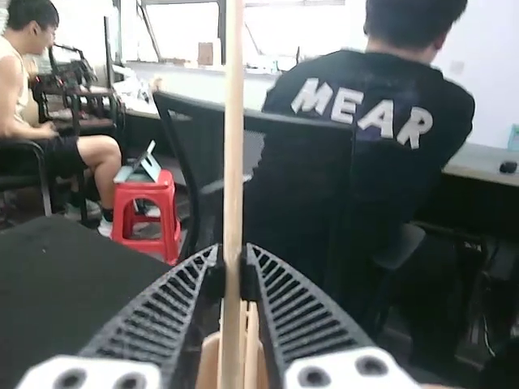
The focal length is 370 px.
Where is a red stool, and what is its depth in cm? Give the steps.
Pixel: (159, 192)
Endpoints: (113, 213), (175, 217)
Size in the image = sqrt((175 - 113)**2 + (217 - 213)**2) = 62 px
Actual size ~ 26.0 cm
Depth = focal length * actual size / size in the image = 370 * 26.0 / 62 = 155.2 cm
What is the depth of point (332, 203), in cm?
61.3
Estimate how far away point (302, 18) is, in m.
1.911
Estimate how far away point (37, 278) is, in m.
0.439
